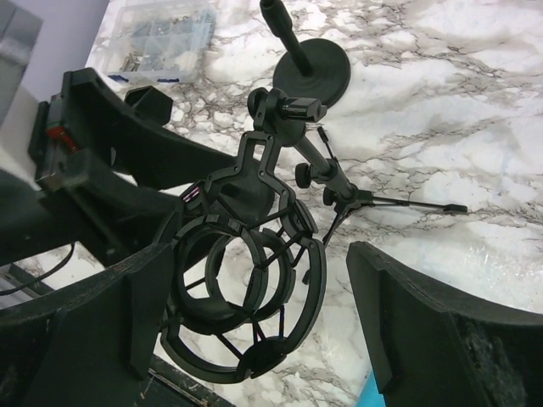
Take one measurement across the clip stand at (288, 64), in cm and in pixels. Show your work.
Physical size ≈ 7.8 cm
Edges: (273, 85), (308, 39)
Size in the image = √((308 - 273)² + (85 - 39)²) = 58 px
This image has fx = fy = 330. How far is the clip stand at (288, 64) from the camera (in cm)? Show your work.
Distance from the camera = focal length · physical size / size in the image = 330 · 7.8 / 58 = 44.4 cm
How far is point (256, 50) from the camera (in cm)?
51.5
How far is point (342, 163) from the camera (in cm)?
42.7
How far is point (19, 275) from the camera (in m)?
0.646
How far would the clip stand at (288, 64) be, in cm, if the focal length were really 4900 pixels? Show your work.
Distance from the camera = focal length · physical size / size in the image = 4900 · 7.8 / 58 = 659.0 cm
